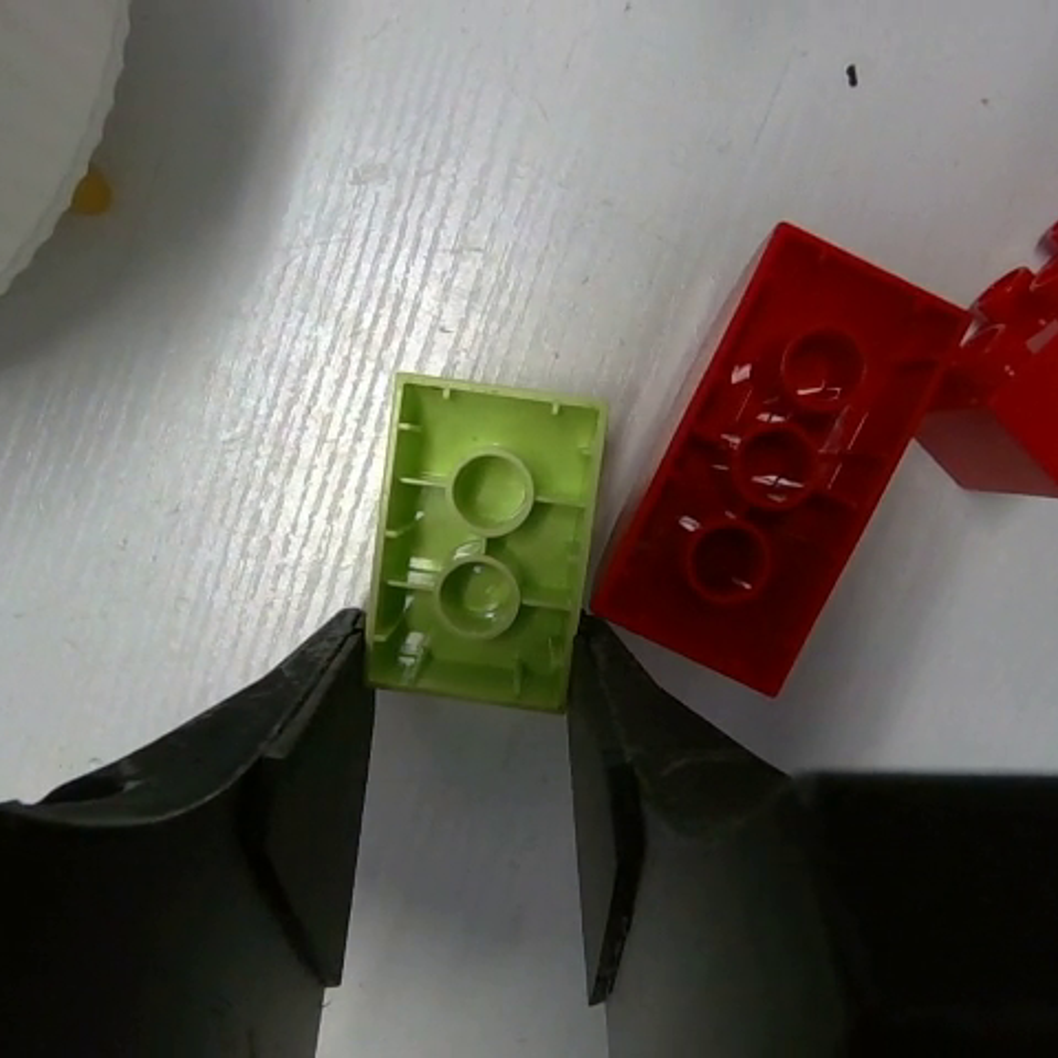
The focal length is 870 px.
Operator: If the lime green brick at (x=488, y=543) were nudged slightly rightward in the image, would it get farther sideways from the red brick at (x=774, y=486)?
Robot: no
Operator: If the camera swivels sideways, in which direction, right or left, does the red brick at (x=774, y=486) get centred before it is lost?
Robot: right
